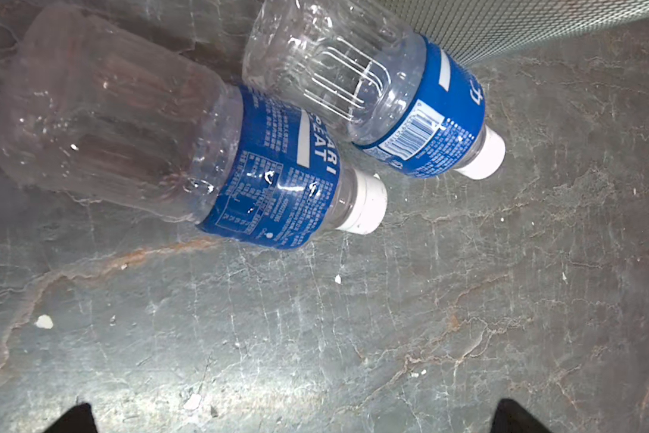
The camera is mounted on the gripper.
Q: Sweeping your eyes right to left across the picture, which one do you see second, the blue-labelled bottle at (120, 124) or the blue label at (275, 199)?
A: The blue-labelled bottle
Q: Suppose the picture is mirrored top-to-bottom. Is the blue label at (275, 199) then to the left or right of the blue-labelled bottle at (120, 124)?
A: Right
